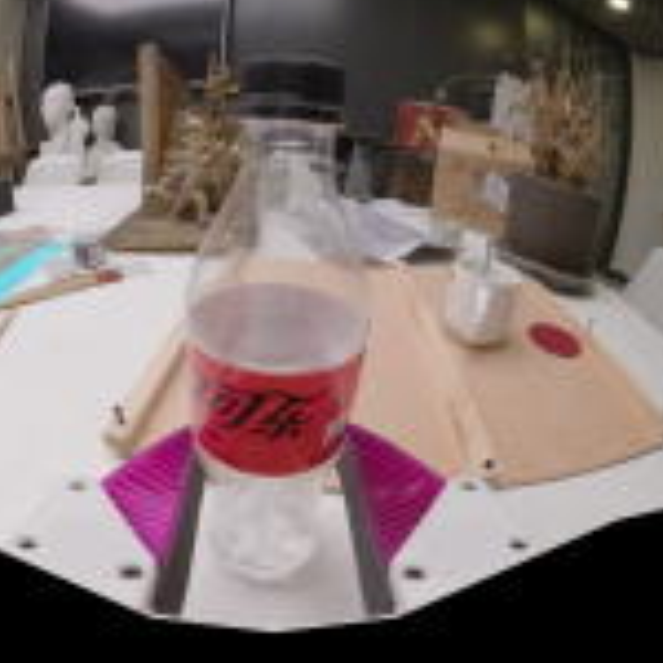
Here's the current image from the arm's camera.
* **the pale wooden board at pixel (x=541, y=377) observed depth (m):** 0.40
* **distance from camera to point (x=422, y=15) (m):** 2.01
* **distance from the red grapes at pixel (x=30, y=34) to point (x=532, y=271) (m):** Red grapes not visible.
